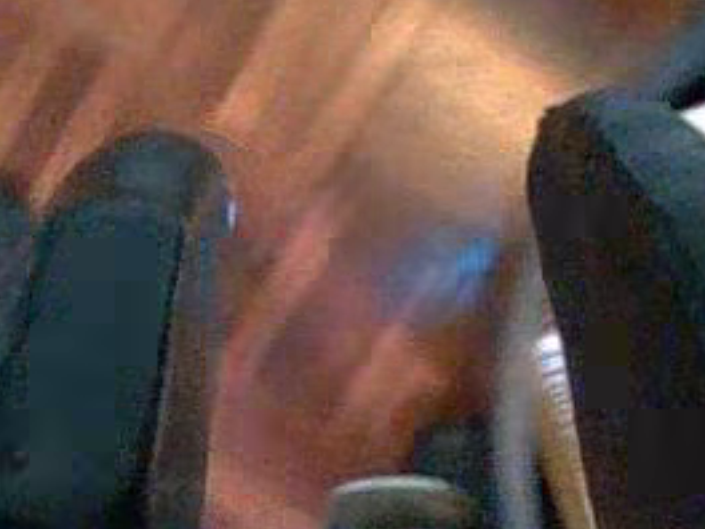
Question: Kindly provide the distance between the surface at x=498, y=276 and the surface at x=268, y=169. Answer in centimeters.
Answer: 15.4cm

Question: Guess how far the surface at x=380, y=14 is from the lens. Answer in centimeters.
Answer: 65.1cm

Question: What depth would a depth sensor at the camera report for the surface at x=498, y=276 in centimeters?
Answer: 65.6cm

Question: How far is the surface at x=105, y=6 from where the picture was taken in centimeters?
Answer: 67.3cm

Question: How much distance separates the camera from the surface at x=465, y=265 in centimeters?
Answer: 65.8cm

